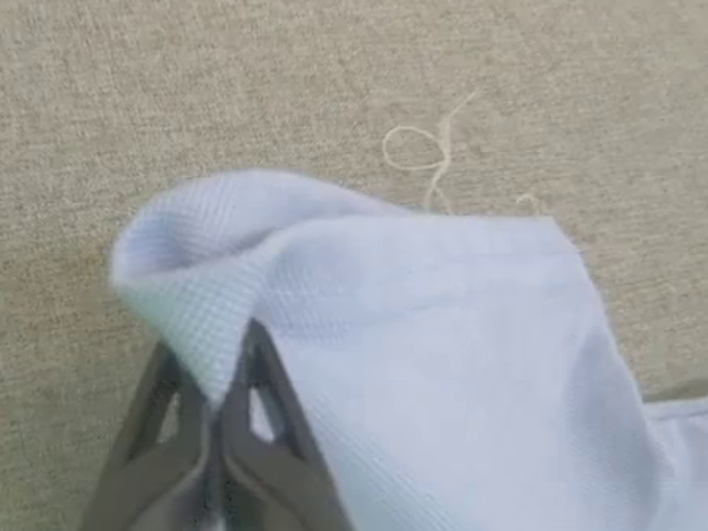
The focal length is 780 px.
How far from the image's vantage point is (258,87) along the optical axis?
172 millimetres

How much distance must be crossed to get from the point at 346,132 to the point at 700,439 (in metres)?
0.10

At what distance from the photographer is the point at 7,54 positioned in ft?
0.49

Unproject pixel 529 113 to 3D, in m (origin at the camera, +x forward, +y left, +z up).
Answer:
(0.201, -0.040, 0.036)

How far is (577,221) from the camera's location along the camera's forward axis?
0.20 meters

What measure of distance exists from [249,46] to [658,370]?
0.384 ft

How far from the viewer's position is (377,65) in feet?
0.61

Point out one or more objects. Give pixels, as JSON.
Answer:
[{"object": "cloth", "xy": [377, 284]}, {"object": "loose white thread", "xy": [433, 141]}]

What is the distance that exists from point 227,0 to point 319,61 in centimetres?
2.5

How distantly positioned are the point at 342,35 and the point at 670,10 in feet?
0.33

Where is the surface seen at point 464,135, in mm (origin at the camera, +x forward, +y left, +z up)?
(191, -24, 30)

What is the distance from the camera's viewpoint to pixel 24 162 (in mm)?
145

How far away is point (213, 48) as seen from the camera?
170mm

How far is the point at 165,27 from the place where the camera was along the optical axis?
0.17 m

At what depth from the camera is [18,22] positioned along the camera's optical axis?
0.504 ft
